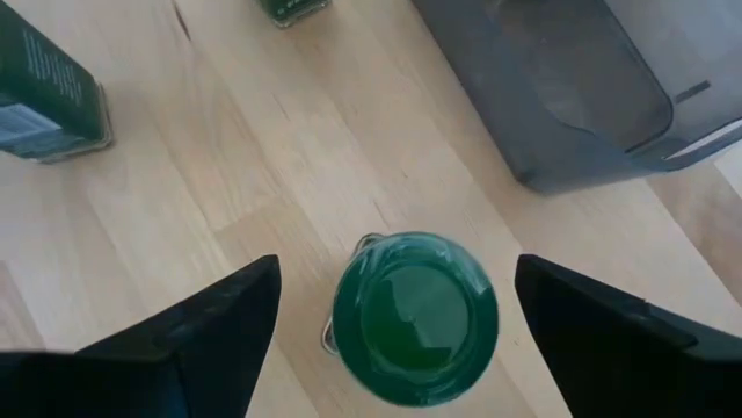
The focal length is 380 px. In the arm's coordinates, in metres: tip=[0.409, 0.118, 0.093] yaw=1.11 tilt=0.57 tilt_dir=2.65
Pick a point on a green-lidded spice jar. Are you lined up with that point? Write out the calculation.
Green-lidded spice jar: at (55, 122)
Where the gripper would land: (407, 273)
Offset right in the image ≈ -0.151 m
Offset up in the image ≈ 0.069 m
Image right, in the arm's axes = (cos(yaw), sin(yaw)) = (cos(1.11), sin(1.11)) = (0.445, 0.896)
Image up, in the arm's axes = (-sin(yaw), cos(yaw)) = (-0.896, 0.445)
Move = offset right × image right + offset up × image up = -0.151 × (0.445, 0.896) + 0.069 × (-0.896, 0.445) = (-0.129, -0.105) m
Goal = tip + move = (0.409, 0.118) + (-0.129, -0.105) = (0.280, 0.013) m
Distance to move = √((-0.129)² + (-0.105)²) = 0.166 m
Lined up (within 0.02 m)? 0.166 ≥ 0.02, so no
